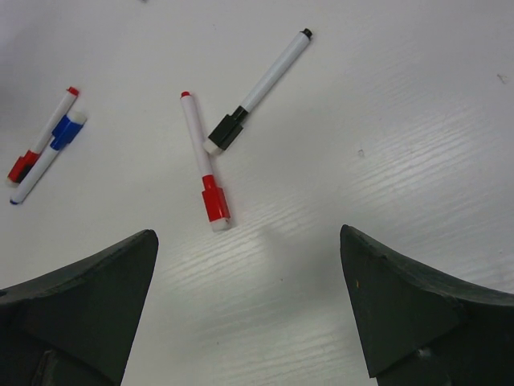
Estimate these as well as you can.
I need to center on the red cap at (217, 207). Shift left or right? left
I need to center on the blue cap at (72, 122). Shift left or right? left
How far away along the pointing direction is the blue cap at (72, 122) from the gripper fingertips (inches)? 5.8
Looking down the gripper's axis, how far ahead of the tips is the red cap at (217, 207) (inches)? 2.3
